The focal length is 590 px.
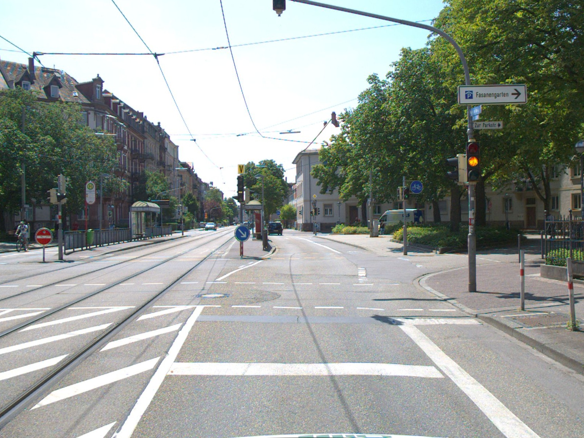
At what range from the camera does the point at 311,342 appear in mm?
7542

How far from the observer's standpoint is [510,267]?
63.8 feet

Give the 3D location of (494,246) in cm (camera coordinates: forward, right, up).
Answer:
(3121, 1084, -141)

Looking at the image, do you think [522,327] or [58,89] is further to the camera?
[58,89]

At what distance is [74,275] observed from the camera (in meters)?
19.0

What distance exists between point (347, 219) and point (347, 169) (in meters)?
11.4

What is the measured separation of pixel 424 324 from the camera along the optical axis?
29.8 feet

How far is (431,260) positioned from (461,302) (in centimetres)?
1306

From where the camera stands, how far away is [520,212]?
63.2 m

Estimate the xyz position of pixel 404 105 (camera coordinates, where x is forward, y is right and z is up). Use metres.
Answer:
(31.70, 6.13, 5.85)

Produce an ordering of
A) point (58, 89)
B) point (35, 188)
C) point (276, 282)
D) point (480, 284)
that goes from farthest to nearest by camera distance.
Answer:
point (58, 89) → point (35, 188) → point (276, 282) → point (480, 284)

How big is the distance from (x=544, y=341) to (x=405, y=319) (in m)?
2.53

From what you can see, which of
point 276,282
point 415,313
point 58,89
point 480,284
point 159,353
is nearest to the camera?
point 159,353

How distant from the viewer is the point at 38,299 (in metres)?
12.3

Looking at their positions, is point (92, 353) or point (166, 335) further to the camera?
point (166, 335)

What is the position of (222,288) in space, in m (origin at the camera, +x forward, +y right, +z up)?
(13.82, -1.62, -1.54)

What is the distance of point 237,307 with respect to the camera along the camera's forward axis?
1059cm

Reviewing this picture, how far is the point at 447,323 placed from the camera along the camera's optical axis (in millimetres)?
8989

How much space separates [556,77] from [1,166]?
37.7 meters

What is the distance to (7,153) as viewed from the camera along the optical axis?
4286cm

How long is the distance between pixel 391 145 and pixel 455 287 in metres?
18.2

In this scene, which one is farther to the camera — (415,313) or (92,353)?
(415,313)

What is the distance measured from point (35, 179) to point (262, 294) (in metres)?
42.4
